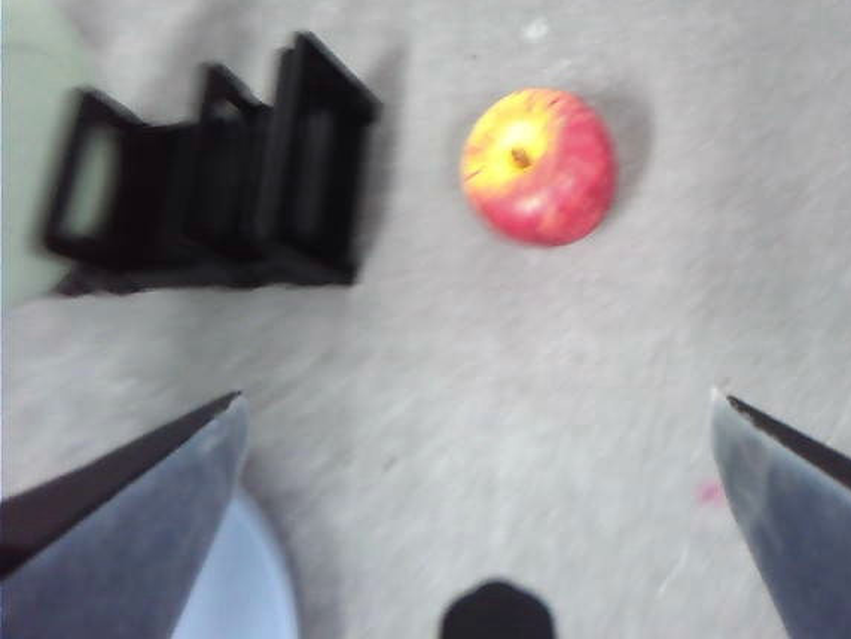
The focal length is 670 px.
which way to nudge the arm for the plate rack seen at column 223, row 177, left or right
Left.
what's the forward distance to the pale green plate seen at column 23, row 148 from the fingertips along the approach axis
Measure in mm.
Close to 263 millimetres.
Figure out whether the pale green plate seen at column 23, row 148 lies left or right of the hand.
Looks like left.
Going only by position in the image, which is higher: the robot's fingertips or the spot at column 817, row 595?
The robot's fingertips are higher in the image.
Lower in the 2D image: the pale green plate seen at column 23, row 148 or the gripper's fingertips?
The gripper's fingertips are lower in the 2D image.
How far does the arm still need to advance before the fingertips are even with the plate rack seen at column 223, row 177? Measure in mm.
Approximately 284 millimetres.
